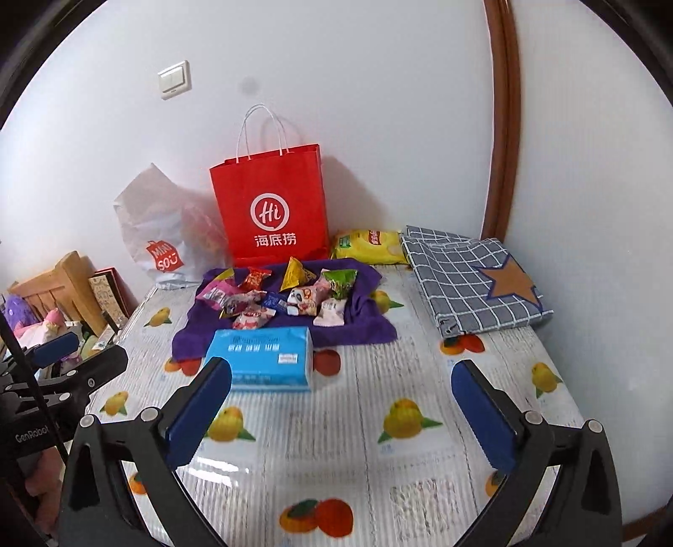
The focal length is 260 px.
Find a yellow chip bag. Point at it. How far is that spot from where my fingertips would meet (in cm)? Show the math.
Where the fingertips would meet: pixel (343, 357), depth ~ 12.9 cm
Yellow chip bag: pixel (295, 276), depth ~ 50.6 cm
Forward = object depth - fingertip depth = 50.6 - 12.9 = 37.7 cm
Right of the fingertips ~ -9.2 cm
Down from the fingertips ~ -5.6 cm
Total distance = sqrt(forward**2 + right**2 + down**2) = sqrt(37.7**2 + (-9.2)**2 + (-5.6)**2) = 39.2 cm
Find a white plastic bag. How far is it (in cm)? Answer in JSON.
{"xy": [169, 236], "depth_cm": 47.2}
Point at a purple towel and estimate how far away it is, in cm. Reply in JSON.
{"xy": [365, 325], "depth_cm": 40.8}
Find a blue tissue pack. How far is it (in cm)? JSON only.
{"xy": [267, 359], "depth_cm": 33.0}
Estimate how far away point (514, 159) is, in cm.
49.2
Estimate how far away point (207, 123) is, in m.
0.469
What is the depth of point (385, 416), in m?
0.313
